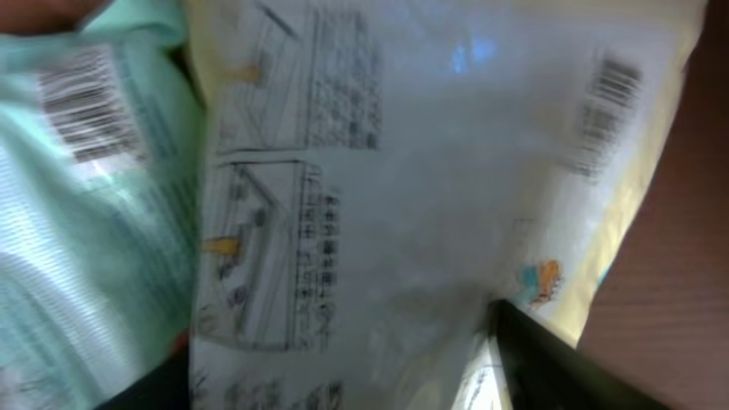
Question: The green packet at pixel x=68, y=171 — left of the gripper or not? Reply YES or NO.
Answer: YES

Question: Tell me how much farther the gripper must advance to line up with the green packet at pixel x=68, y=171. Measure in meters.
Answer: 0.006 meters

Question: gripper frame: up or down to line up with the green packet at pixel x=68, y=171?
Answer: up

